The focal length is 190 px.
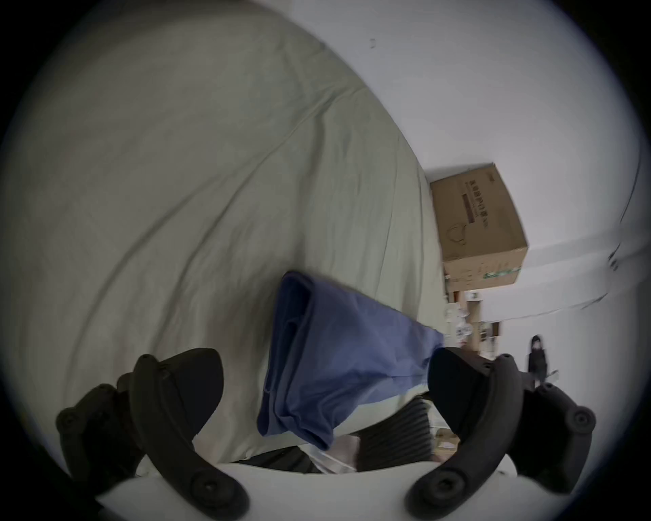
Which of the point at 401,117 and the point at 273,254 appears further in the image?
the point at 401,117

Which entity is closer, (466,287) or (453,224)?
(453,224)

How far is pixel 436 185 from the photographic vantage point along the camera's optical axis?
1075 millimetres

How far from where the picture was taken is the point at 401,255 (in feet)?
1.205

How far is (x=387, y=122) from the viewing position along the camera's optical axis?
0.512m

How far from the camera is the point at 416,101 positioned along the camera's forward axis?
0.672 metres

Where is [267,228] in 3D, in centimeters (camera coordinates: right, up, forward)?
(-4.8, 2.7, 15.2)

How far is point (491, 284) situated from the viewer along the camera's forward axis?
0.996 m

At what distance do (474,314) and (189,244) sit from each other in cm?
214.0

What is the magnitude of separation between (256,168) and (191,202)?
0.219 ft

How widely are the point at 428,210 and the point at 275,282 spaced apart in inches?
30.04

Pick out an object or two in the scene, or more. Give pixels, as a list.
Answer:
- short-sleeved shirt (337,366)

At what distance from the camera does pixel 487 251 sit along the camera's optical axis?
2.399ft

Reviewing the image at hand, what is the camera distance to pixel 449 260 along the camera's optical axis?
2.831ft

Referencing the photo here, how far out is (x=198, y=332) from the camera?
10.0 centimetres

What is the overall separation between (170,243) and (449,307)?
43.11 inches

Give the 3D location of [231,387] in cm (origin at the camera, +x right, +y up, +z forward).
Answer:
(-6.7, -8.9, 10.7)

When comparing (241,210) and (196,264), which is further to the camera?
(241,210)
